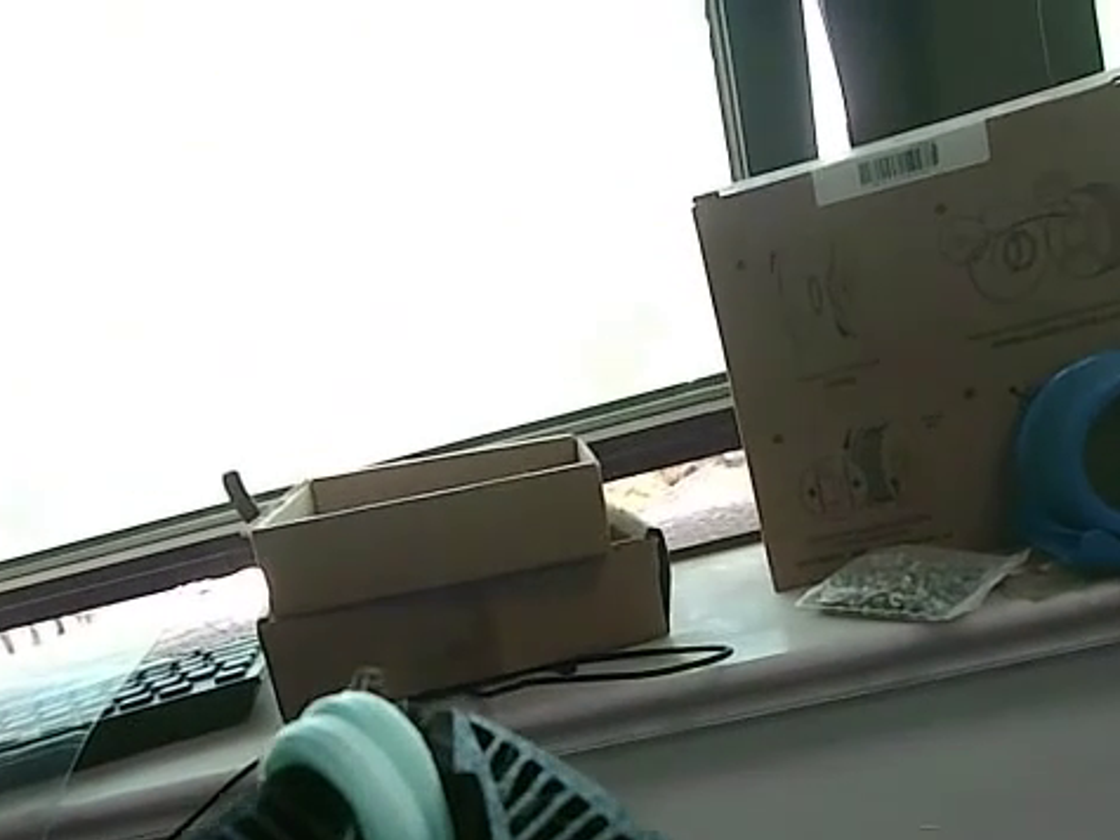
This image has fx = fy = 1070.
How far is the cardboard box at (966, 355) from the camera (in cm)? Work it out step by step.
Physical span ≈ 18.2 cm
Edge pixels: (919, 133), (1005, 539)
Span in pixels = √((1005 - 919)² + (539 - 133)²) = 415 px
Depth = focal length · physical span / span in pixels = 1070 · 18.2 / 415 = 46.9 cm
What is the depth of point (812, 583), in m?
0.501
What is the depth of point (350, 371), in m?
0.820
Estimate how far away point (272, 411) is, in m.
0.830
